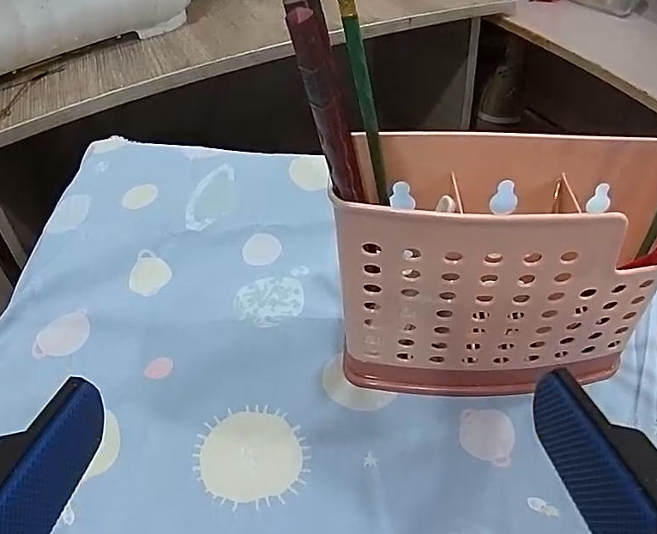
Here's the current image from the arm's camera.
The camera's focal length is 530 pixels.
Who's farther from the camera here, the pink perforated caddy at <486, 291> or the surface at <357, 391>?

surface at <357, 391>

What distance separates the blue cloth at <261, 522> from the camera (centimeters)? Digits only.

27.1

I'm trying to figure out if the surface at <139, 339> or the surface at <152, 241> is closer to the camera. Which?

surface at <139, 339>

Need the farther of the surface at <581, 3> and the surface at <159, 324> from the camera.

surface at <581, 3>

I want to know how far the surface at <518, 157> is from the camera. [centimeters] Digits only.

27.0

